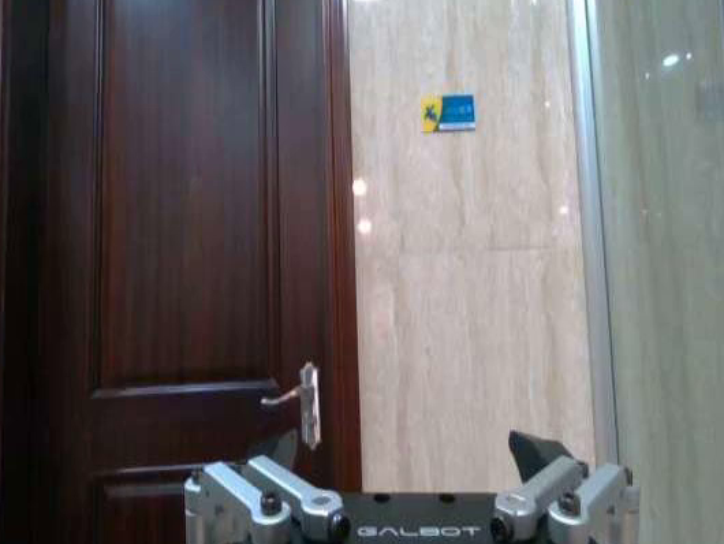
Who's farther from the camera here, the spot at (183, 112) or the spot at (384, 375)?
the spot at (183, 112)
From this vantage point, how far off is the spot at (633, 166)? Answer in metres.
0.892 m
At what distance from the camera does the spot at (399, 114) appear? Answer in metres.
0.984 m
